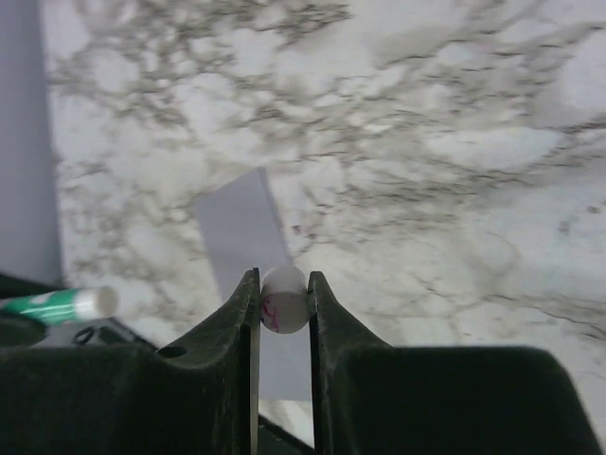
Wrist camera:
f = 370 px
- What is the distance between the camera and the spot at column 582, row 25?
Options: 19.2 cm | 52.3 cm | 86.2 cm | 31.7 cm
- 19.2 cm
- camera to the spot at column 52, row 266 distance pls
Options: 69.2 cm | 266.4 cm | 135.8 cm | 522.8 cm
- 69.2 cm
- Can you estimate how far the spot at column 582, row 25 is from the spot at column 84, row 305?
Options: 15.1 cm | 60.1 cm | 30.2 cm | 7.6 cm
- 30.2 cm
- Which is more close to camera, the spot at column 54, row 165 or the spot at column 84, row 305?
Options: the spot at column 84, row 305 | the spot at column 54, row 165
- the spot at column 84, row 305
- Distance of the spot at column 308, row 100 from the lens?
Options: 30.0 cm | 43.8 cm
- 30.0 cm
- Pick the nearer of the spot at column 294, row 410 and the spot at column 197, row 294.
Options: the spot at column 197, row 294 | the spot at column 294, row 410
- the spot at column 294, row 410
